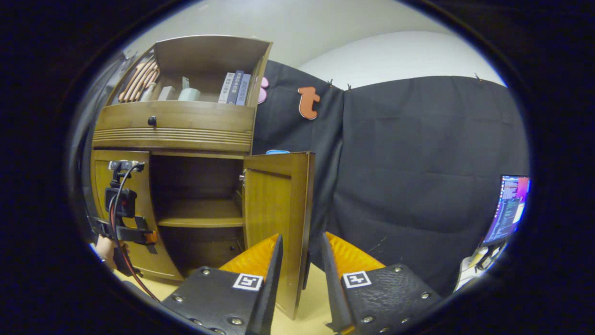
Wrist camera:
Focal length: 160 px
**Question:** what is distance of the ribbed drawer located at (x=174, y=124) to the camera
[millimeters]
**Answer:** 228mm

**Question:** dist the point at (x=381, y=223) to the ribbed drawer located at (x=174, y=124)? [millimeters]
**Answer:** 755mm

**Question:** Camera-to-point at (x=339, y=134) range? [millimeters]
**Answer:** 827mm

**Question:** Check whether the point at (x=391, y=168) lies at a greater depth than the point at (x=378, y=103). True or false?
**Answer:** false

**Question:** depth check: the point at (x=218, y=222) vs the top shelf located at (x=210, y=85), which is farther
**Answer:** the top shelf located at (x=210, y=85)

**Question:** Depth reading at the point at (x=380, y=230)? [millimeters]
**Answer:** 521mm

